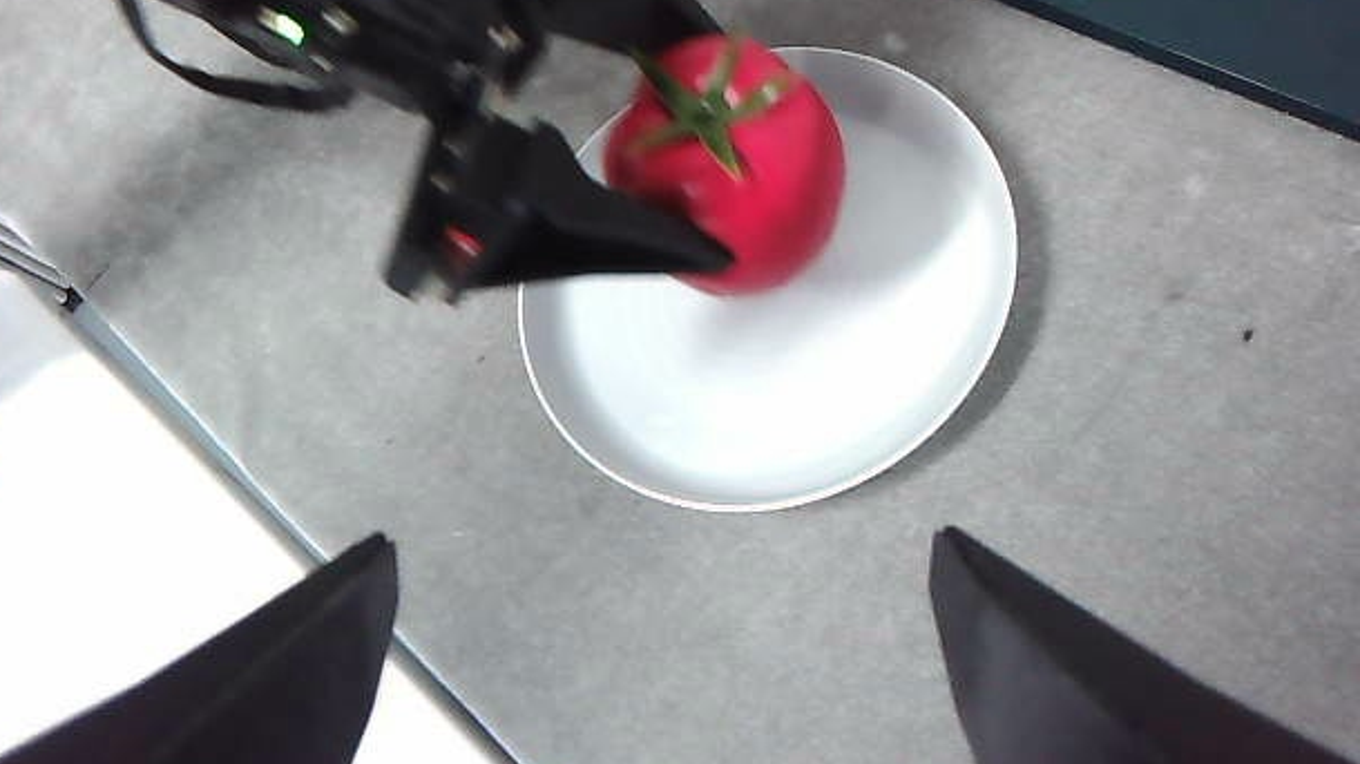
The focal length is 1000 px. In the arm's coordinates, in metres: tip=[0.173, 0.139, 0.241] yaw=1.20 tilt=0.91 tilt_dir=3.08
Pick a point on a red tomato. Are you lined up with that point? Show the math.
Red tomato: pixel (726, 139)
Spot straight below the gripper: (922, 739)
Gap right in the picture ≈ -0.025 m
Gap up in the picture ≈ 0.153 m
Picture right, in the arm's axes = (cos(yaw), sin(yaw)) = (cos(1.20), sin(1.20)) = (0.362, 0.932)
Picture up, in the arm's axes = (-sin(yaw), cos(yaw)) = (-0.932, 0.362)
Move = gap right · picture right + gap up · picture up = -0.025 · (0.362, 0.932) + 0.153 · (-0.932, 0.362) = (-0.152, 0.032) m
New position = tip + move = (0.173, 0.139) + (-0.152, 0.032) = (0.021, 0.171) m
Length of the move = √((-0.152)² + 0.032²) = 0.155 m
Lined up (within 0.02 m)? 0.155 ≥ 0.02, so no
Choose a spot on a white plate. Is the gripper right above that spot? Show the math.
White plate: pixel (771, 400)
Spot straight below the gripper: (922, 739)
Gap right in the picture ≈ -0.039 m
Gap up in the picture ≈ 0.111 m
Picture right, in the arm's axes = (cos(yaw), sin(yaw)) = (cos(1.20), sin(1.20)) = (0.362, 0.932)
Picture up, in the arm's axes = (-sin(yaw), cos(yaw)) = (-0.932, 0.362)
Move = gap right · picture right + gap up · picture up = -0.039 · (0.362, 0.932) + 0.111 · (-0.932, 0.362) = (-0.118, 0.004) m
New position = tip + move = (0.173, 0.139) + (-0.118, 0.004) = (0.055, 0.143) m
Length of the move = √((-0.118)² + 0.004²) = 0.118 m
Lined up (within 0.02 m)? 0.118 ≥ 0.02, so no
